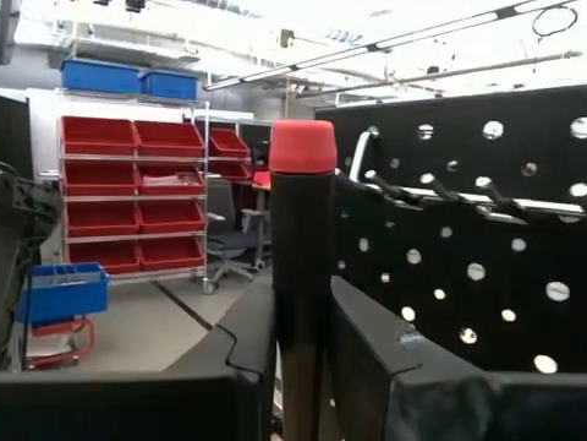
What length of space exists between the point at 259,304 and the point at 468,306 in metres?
0.105

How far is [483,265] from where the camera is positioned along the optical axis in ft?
0.497

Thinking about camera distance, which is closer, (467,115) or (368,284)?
(467,115)

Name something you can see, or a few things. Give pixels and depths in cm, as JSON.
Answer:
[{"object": "red-capped black screwdriver", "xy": [300, 245], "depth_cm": 8.7}]

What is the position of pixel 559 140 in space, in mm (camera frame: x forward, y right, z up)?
(129, 82, 25)

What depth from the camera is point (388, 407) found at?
61 millimetres

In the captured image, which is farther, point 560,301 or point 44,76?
point 44,76

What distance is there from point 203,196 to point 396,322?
137.16 inches

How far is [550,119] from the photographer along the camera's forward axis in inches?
5.13

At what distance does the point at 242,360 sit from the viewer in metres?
0.060

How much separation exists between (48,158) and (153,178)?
0.851 metres

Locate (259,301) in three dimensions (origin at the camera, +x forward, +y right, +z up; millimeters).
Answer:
(85, -7, -18)

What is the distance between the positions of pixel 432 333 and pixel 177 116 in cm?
356.8

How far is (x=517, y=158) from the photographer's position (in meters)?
0.138

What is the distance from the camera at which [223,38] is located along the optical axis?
4130 millimetres

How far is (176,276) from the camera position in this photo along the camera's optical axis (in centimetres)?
348.2

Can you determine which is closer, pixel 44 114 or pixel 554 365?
pixel 554 365

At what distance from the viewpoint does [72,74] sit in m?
2.803
